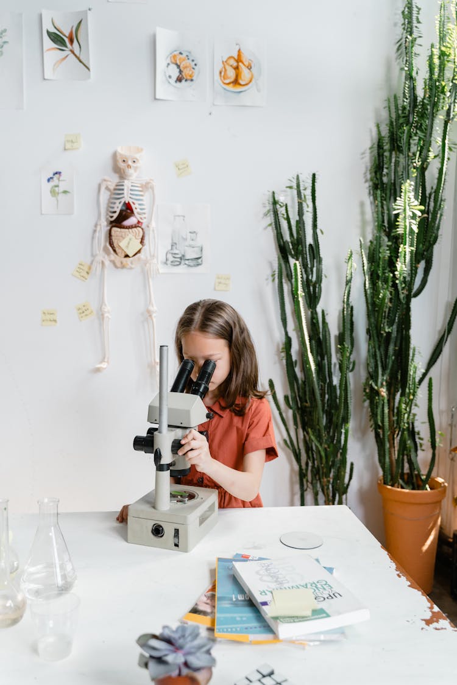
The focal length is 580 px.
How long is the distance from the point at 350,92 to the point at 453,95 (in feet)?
1.54

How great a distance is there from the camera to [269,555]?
138 centimetres

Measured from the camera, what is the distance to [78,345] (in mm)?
2746

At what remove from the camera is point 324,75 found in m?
2.73

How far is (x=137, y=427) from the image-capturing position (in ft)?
9.18

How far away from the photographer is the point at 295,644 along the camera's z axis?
102cm

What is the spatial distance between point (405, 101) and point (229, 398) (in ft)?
5.51

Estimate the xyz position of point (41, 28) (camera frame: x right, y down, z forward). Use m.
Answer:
(-0.83, -1.40, 2.61)

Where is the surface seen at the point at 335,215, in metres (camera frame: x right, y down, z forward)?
(0.51, -0.60, 2.79)

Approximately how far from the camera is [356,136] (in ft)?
9.07

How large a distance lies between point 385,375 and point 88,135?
1.73 meters

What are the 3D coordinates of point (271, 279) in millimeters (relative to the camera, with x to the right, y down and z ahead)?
(205, -302, 2785)

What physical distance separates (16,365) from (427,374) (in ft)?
6.39

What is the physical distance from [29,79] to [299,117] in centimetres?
124

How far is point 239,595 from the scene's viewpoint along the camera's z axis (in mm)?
1158

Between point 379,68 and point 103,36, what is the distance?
4.20 feet

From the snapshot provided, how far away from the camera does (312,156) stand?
276 cm

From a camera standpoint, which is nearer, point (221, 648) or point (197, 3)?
point (221, 648)

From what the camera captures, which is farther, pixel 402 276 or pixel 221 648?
pixel 402 276

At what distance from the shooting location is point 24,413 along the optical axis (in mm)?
2754

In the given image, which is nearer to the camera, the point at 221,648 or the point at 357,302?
the point at 221,648
